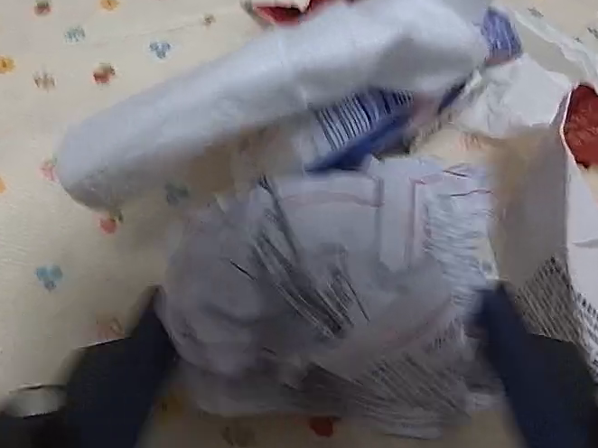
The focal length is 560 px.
Robot gripper fingers open to 3 in: is the crumpled printed wrapper too wide to fit between them?
(A) No (B) Yes
=> A
In image coordinates, must the crumpled printed wrapper move up or down to reach the white plastic bag at column 309, row 60?
(A) down (B) up
=> B
